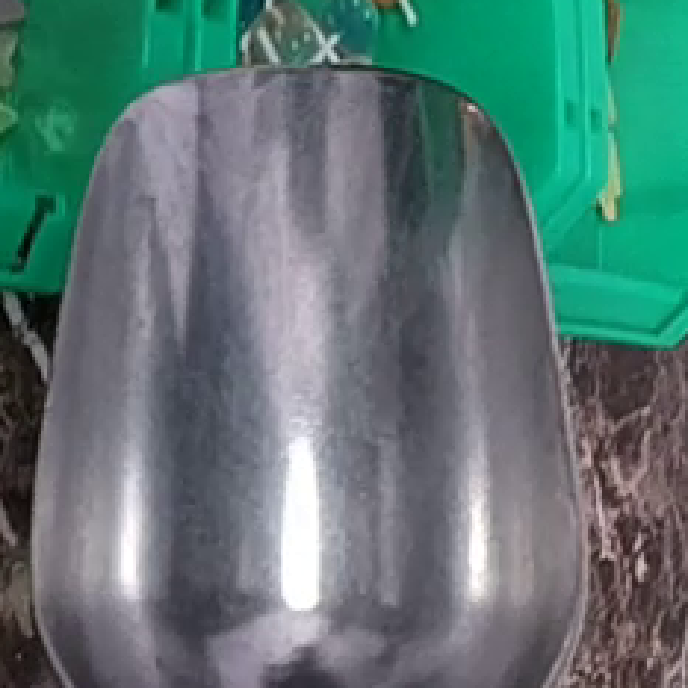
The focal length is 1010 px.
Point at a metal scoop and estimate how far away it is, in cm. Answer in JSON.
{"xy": [314, 589], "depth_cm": 9.9}
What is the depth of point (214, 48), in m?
0.20
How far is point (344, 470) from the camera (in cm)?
10.5
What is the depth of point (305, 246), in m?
0.12
